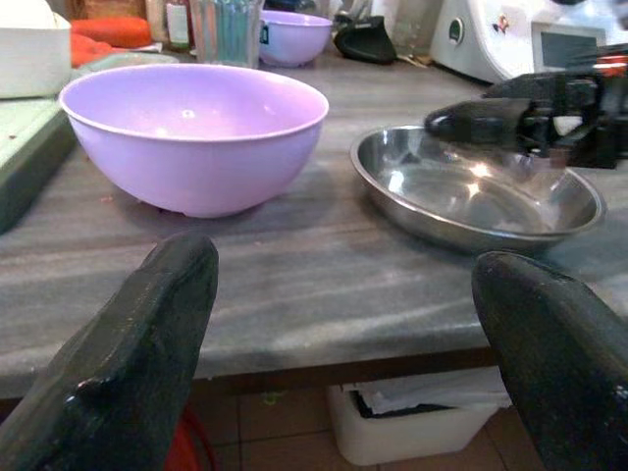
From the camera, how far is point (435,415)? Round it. 73 centimeters
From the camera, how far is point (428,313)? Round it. 19 centimeters
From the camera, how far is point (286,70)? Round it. 58 centimeters
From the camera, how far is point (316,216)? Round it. 25 centimeters
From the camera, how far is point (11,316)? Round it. 16 centimeters
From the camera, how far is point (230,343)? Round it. 16 centimeters
